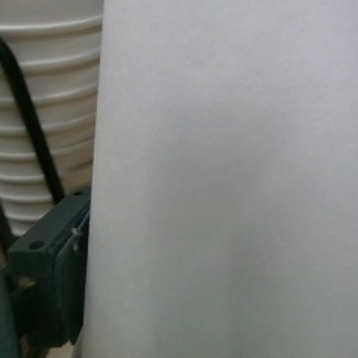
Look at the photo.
Prompt: Determine whether the cup at (x=254, y=179) is positioned at a distance of less than 4in from the camera.
Response: yes

Prompt: Given 10in, is pixel (x=63, y=22) nearer the camera than that?
Response: yes

Prompt: Quick one: depth of pixel (x=24, y=131)?
Response: 6in

Prompt: How far away does pixel (x=196, y=270) sit from the point where this was shot?
Response: 2in

